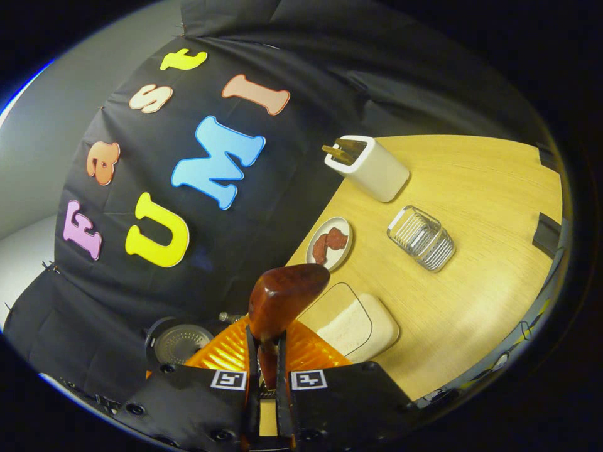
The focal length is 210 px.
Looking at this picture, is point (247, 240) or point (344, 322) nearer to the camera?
point (344, 322)

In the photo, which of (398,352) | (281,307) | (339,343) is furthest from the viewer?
(339,343)

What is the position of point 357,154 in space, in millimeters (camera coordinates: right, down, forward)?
(150, -207, 481)

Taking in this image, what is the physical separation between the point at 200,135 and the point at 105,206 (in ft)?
2.20

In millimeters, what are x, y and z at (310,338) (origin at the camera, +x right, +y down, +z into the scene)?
(8, 74, 102)

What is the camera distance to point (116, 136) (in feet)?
1.92

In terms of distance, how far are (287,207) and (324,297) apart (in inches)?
18.21

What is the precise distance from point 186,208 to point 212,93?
62.1cm

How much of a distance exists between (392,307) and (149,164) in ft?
3.48

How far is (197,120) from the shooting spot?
679 mm

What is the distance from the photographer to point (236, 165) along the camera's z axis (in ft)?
2.52

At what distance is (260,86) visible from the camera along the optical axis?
69.0cm

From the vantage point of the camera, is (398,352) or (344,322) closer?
(398,352)

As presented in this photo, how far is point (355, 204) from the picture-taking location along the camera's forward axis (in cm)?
68.9

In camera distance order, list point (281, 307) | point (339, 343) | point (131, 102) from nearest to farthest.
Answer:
1. point (281, 307)
2. point (339, 343)
3. point (131, 102)

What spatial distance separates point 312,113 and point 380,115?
0.33 m

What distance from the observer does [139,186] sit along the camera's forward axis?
693mm

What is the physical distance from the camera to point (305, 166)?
829 mm

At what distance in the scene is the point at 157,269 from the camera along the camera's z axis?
31.31 inches

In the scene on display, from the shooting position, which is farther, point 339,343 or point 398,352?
point 339,343

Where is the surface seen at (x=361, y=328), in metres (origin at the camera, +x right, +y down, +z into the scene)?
(0.138, 0.243, 0.369)

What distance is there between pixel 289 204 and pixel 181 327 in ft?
2.20

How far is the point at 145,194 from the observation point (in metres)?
0.70
